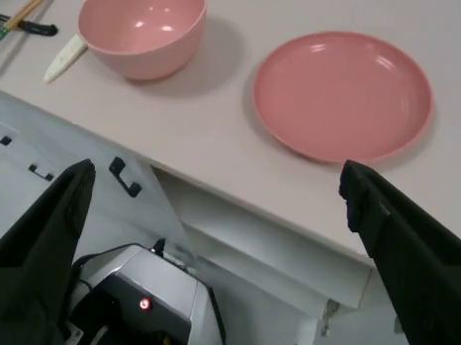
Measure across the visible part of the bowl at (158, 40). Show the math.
Physical span ≈ 13.3 cm
Opposite edges: (84, 40), (200, 40)
Span in pixels = 200 − 84 = 116 px
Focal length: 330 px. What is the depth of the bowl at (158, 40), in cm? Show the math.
Distance = focal length × physical span / span in pixels = 330 × 13.3 / 116 = 37.8 cm
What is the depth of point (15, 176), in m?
1.304
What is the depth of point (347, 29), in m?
0.383
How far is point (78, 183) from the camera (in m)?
0.109
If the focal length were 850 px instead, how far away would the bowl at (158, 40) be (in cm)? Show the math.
Distance = focal length × physical span / span in pixels = 850 × 13.3 / 116 = 97.5 cm
